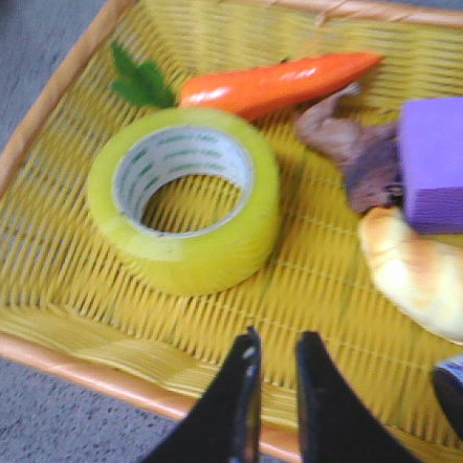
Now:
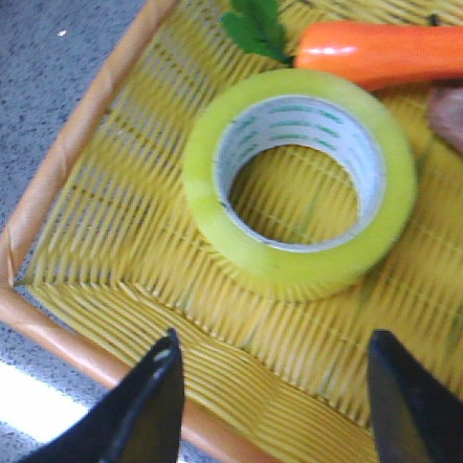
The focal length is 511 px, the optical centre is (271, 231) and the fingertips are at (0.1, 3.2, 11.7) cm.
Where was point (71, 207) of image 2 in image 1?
out of view
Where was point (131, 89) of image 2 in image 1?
[42, 146]
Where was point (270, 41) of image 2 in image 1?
[160, 98]
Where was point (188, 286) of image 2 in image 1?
[111, 301]
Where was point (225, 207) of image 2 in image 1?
[126, 216]
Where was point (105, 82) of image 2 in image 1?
[18, 143]
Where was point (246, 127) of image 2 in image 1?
[141, 158]
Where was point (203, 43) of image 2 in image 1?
[104, 107]
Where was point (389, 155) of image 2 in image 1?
[254, 154]
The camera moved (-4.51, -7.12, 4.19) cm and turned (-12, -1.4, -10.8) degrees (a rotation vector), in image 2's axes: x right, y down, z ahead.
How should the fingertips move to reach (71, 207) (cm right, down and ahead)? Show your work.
Same point in image 1: out of view, so can't triangulate
Estimated depth ~ 24.3 cm
Right of the camera = (x - centre x) * depth / focal length = (71 - 271) * 24.3 / 511 = -9.5 cm
Down from the camera = (y - centre y) * depth / focal length = (207 - 231) * 24.3 / 511 = -1.1 cm
Offset = (right, down, depth) - fingertips = (-9.5, -1.1, 24.3) - (0.1, 3.2, 11.7) = (-9.6, -4.3, 12.6) cm
Between the fingers? no
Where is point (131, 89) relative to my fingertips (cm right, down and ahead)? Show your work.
Same point in image 1: (42, 146)
Lens distortion: small
With the camera's turn undone = (42, 146) rotated by (12, 1.4, 10.8) degrees = (73, -12)
Shift in y = -12 - 89 = -101 px
Pixels from centre = -12 - 231 = -243 px
Depth = (focal length * move down - pixels from centre * move ahead) / shift = (511 * (-7.12) - (-243) * 4.19) / (-101) = (-3638.32 - (-1018.17)) / (-101) = -2620.15 / (-101) = 25.9 cm
Right of the camera = (x - centre x) * depth / focal length = (131 - 271) * 25.9 / 511 = -7.1 cm
Down from the camera = (y - centre y) * depth / focal length = (89 - 231) * 25.9 / 511 = -7.2 cm
Offset = (right, down, depth) - fingertips = (-7.1, -7.2, 25.9) - (0.1, 3.2, 11.7) = (-7.2, -10.4, 14.2) cm
Between the fingers? no
